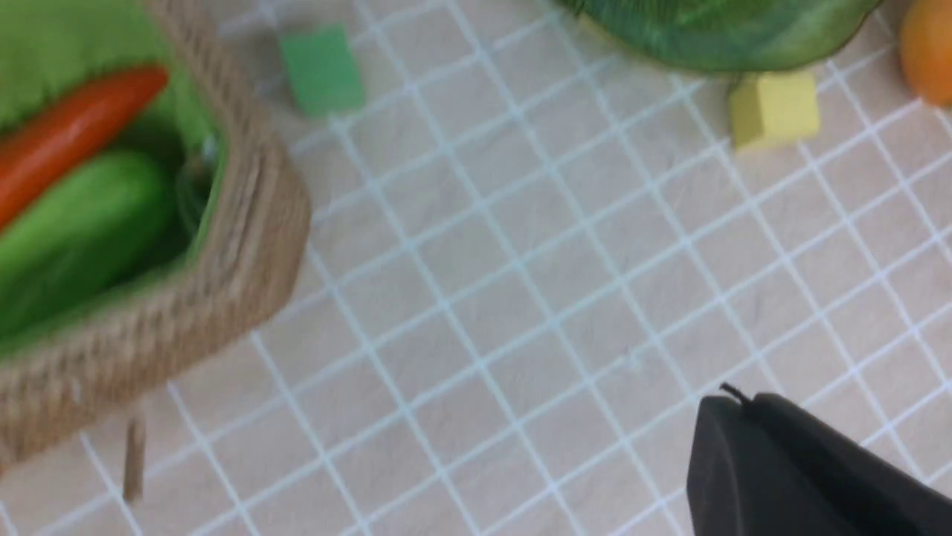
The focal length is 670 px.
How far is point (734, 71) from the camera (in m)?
0.371
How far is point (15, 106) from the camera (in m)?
0.311
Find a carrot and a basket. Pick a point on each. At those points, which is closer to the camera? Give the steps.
Carrot: at (74, 129), depth ≈ 29.8 cm
Basket: at (110, 356), depth ≈ 24.0 cm
Comparison: 24.0 < 29.8
Closer to the camera: basket
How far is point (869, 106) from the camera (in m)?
0.419
